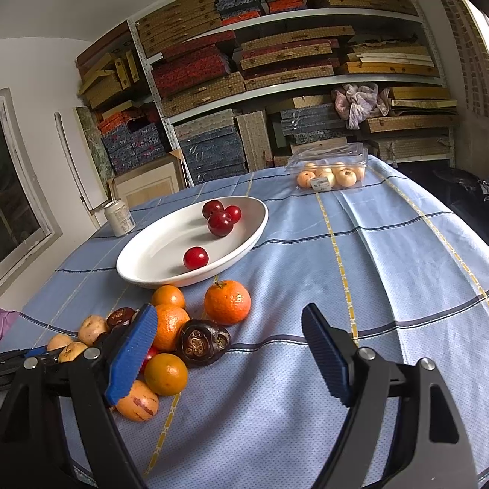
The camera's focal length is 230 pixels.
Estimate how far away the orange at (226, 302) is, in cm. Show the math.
Physical span ≈ 4.6 cm
Edges: (203, 302), (251, 302)
Apparent span = 251 − 203 = 48 px
Depth = focal length × physical span / apparent span = 230 × 4.6 / 48 = 22.0 cm
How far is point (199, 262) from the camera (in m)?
0.294
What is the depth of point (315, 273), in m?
0.247
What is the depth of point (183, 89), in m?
1.114
